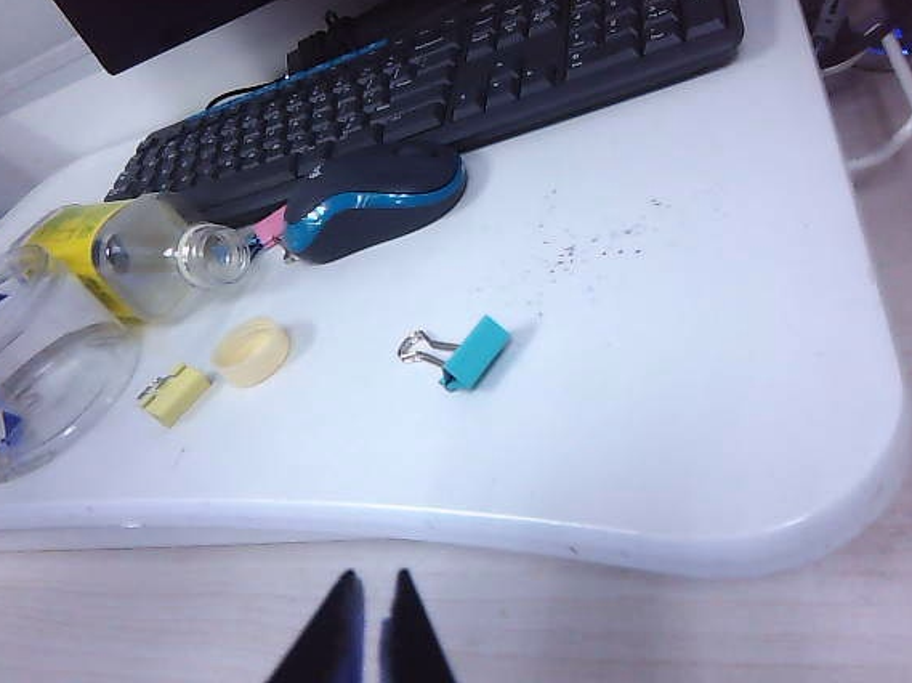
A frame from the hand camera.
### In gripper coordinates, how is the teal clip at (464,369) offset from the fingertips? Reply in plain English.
Using the gripper's own axes, the move from the fingertips to the teal clip at (464,369) is 1.1 centimetres right, 6.6 centimetres down and 13.2 centimetres forward.

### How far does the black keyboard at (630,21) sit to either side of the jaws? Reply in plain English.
From here, 9.1 centimetres right.

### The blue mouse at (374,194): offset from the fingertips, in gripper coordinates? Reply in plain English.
Go 3.2 centimetres left, 5.6 centimetres down and 25.1 centimetres forward.

